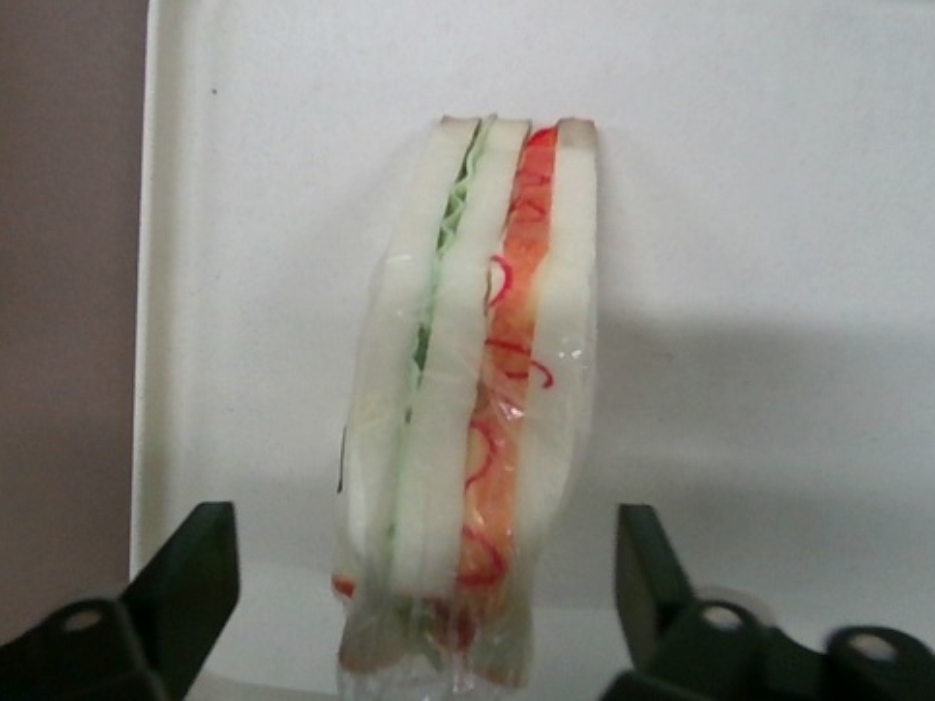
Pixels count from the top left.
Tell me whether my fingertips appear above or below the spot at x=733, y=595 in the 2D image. The fingertips appear above the spot at x=733, y=595 in the 2D image.
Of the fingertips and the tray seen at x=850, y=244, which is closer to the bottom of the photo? The fingertips are nearer the bottom of the photo than the tray seen at x=850, y=244.
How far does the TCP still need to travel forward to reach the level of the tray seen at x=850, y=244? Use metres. Around 0.068 metres forward.
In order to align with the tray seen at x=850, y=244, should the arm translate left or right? Should be right.
